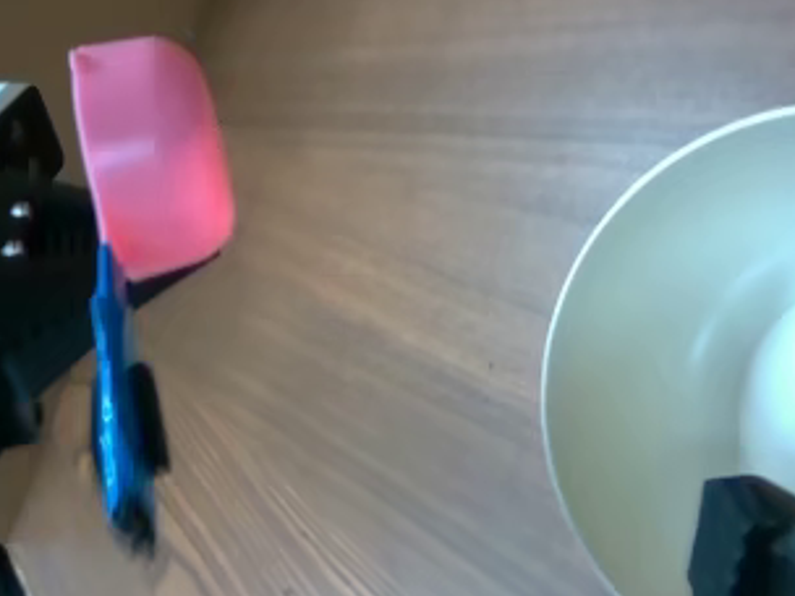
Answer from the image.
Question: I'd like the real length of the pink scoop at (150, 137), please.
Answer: 7.3 cm

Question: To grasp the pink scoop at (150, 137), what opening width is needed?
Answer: 4.1 cm

